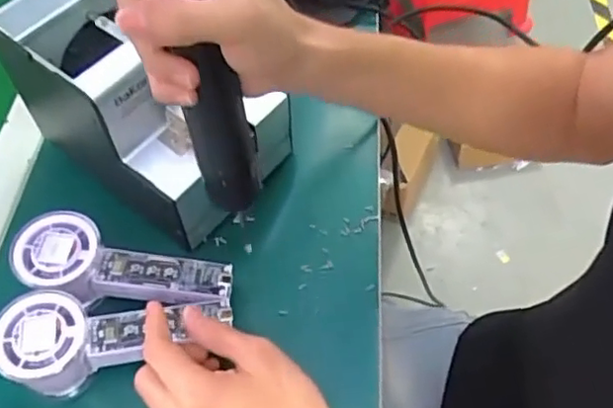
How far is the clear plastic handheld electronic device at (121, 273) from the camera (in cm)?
43.9
